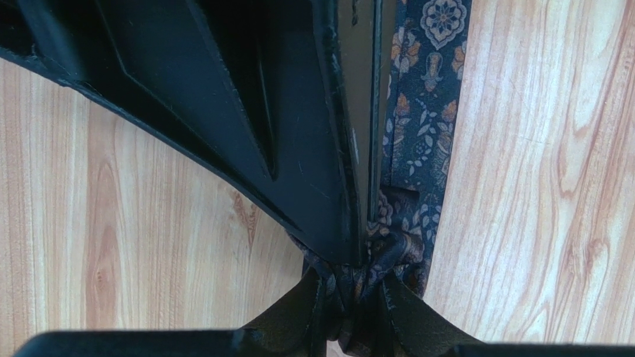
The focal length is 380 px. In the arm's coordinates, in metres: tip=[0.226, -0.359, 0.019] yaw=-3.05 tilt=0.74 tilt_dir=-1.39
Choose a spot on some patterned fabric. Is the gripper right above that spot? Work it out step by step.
Patterned fabric: pixel (429, 40)
Where the gripper would land: (353, 263)
Offset right in the image ≈ 0.026 m
Offset up in the image ≈ 0.084 m
Image right, in the arm's axes = (cos(yaw), sin(yaw)) = (cos(-3.05), sin(-3.05)) = (-0.996, -0.091)
Image up, in the arm's axes = (-sin(yaw), cos(yaw)) = (0.091, -0.996)
Move = offset right × image right + offset up × image up = 0.026 × (-0.996, -0.091) + 0.084 × (0.091, -0.996) = (-0.018, -0.086) m
New position = tip + move = (0.226, -0.359) + (-0.018, -0.086) = (0.208, -0.445) m
Length of the move = √((-0.018)² + (-0.086)²) = 0.088 m
Lined up (within 0.02 m)? 0.088 ≥ 0.02, so no
